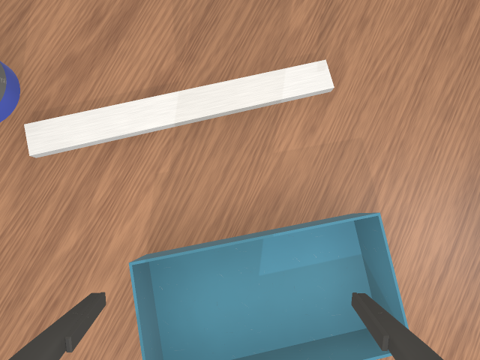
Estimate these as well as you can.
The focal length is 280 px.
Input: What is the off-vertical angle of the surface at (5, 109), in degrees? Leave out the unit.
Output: 0
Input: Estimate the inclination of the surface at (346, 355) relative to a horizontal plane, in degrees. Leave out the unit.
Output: 90
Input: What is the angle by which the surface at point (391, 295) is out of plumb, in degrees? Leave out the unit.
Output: 0
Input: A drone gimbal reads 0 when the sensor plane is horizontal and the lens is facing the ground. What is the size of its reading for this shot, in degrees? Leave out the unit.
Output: 8
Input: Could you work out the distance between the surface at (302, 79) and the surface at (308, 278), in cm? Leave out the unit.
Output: 16.3
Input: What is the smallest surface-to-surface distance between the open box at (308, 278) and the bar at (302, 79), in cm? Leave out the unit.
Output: 9.5
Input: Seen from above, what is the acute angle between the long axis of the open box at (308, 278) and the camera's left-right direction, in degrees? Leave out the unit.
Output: 11
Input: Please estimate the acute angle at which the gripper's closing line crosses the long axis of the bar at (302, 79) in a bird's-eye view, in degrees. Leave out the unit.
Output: 15
